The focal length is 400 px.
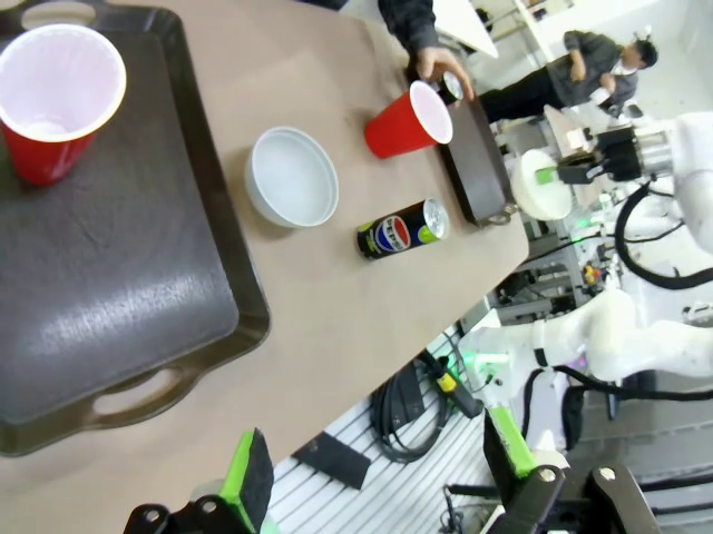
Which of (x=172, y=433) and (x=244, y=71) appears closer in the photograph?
(x=172, y=433)

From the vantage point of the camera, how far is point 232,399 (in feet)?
1.172

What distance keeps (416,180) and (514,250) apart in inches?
15.81

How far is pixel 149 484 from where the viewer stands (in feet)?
0.911

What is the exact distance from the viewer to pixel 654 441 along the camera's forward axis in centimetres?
231.7

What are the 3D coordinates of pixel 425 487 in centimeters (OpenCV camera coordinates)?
(14.1, 43.9, 73.9)

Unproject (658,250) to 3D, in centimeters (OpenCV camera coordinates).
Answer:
(262.4, -19.4, 280.9)

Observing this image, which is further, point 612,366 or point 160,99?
point 612,366

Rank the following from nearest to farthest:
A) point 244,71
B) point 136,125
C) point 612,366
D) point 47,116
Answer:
point 47,116 → point 136,125 → point 244,71 → point 612,366

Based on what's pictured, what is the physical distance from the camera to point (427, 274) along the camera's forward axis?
24.92 inches

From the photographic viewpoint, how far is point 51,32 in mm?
183

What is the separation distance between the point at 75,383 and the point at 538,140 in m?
3.273

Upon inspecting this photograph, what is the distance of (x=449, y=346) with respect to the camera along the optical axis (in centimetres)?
90.7

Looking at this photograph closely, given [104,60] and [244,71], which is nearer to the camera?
[104,60]

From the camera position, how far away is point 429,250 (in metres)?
0.655

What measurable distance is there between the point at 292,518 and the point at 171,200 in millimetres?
469

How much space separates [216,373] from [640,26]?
4623 mm

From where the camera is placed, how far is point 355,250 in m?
0.525

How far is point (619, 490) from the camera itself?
73 mm

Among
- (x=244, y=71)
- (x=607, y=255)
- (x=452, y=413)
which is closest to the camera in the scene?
(x=244, y=71)

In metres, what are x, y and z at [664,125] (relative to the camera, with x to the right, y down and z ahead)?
(0.462, -0.222, 0.450)

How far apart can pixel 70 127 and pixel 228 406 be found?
29.4cm

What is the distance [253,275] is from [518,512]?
33.1cm
